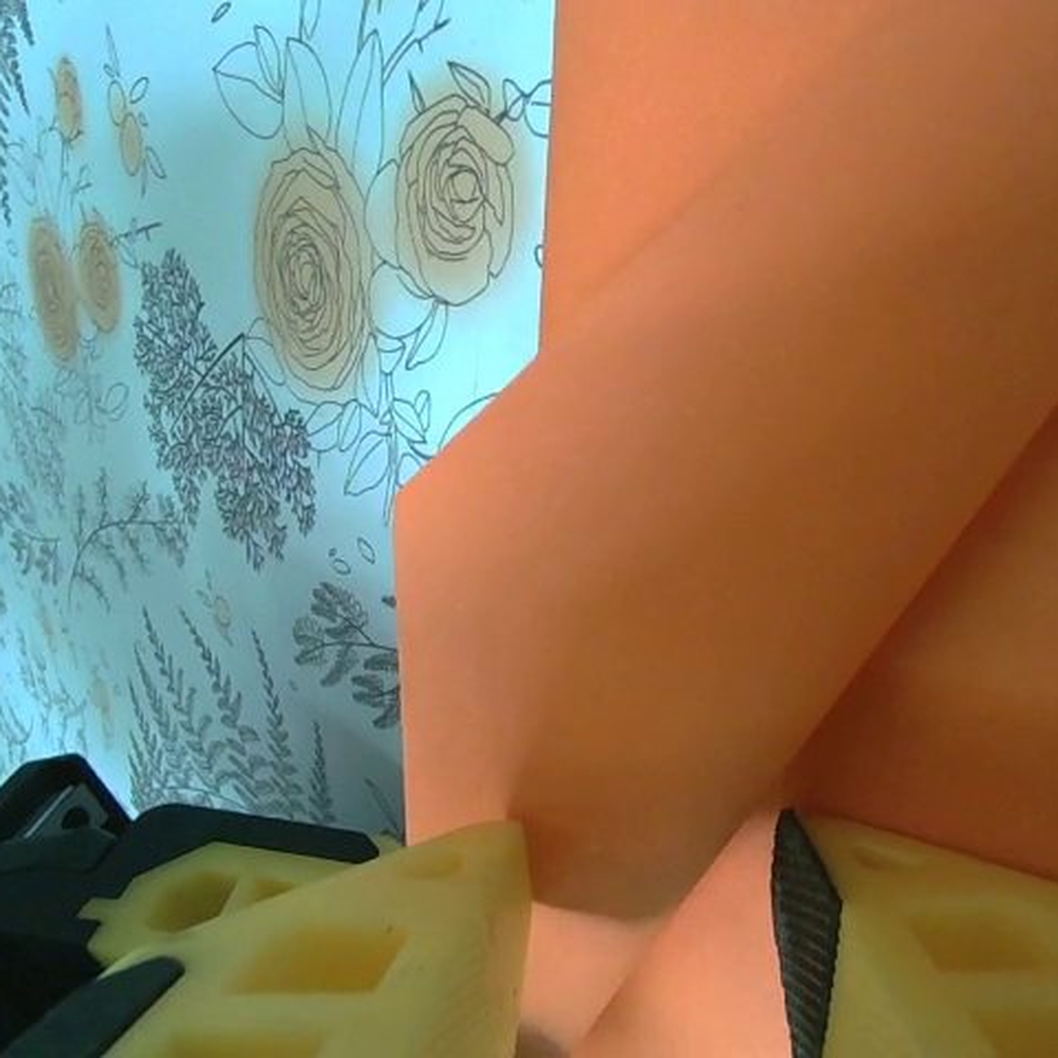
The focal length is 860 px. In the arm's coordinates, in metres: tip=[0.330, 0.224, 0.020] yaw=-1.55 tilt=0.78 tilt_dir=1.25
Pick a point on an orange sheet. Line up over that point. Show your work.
Orange sheet: at (847, 285)
Going straight down, the gripper lands at: (661, 856)
Gap right in the picture ≈ 0.022 m
Gap up in the picture ≈ 0.059 m
Picture right, in the arm's axes = (cos(yaw), sin(yaw)) = (cos(-1.55), sin(-1.55)) = (0.021, -1.000)
Picture up, in the arm's axes = (-sin(yaw), cos(yaw)) = (1.000, 0.021)
Move = gap right × picture right + gap up × picture up = 0.022 × (0.021, -1.000) + 0.059 × (1.000, 0.021) = (0.059, -0.021) m
Target = tip + move = (0.330, 0.224) + (0.059, -0.021) = (0.389, 0.203) m
Length of the move = √(0.059² + (-0.021)²) = 0.063 m
Already lined up (within 0.02 m)? 0.063 ≥ 0.02, so no
